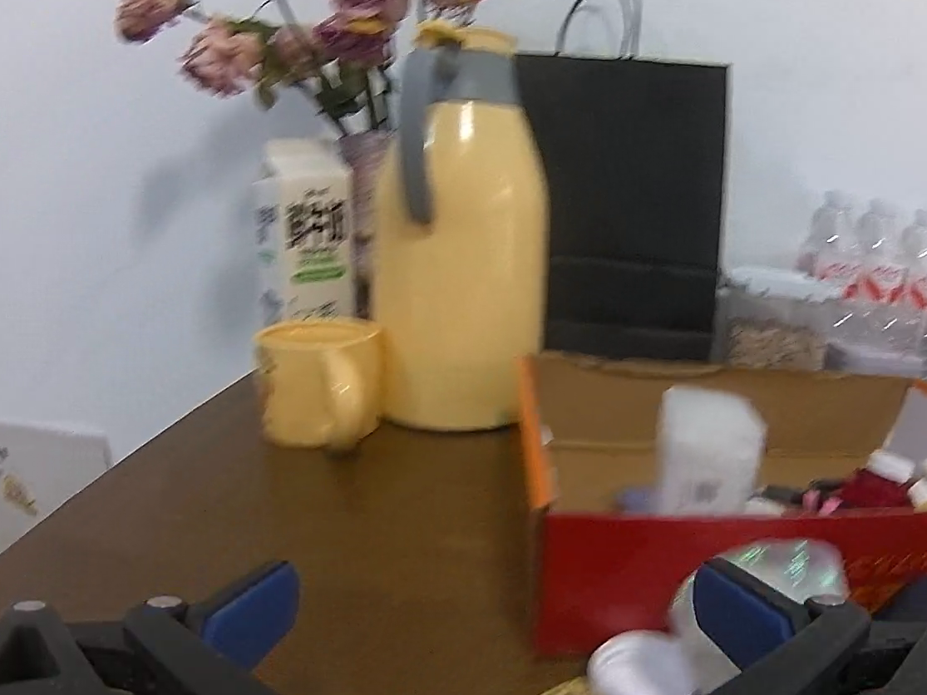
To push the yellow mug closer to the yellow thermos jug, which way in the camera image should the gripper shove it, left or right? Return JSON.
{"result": "right"}

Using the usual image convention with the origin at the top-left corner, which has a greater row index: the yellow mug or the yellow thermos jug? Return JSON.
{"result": "the yellow mug"}

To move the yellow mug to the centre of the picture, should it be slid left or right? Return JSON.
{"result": "right"}

